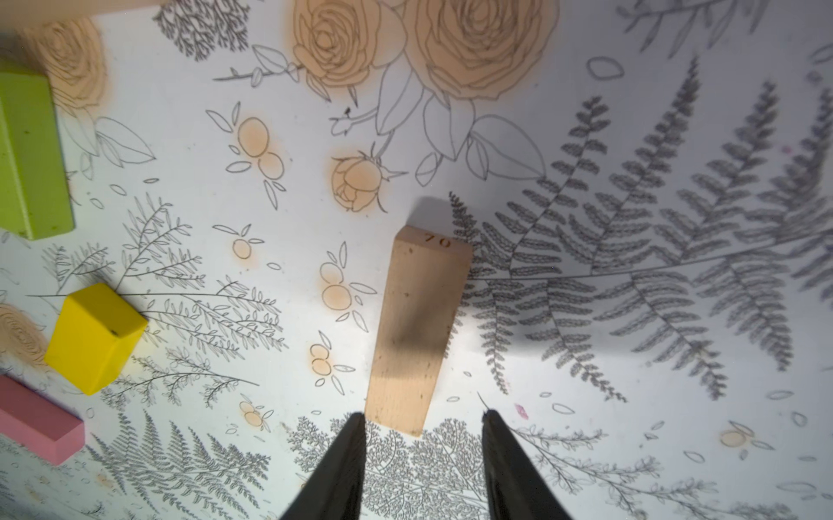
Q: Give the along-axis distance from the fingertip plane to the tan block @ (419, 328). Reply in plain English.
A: I'd say 0.7 inches.
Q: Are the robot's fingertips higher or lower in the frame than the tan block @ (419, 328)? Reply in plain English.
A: The robot's fingertips are lower in the frame.
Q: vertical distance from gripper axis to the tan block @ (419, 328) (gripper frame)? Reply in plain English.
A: Move 0.9 inches up.
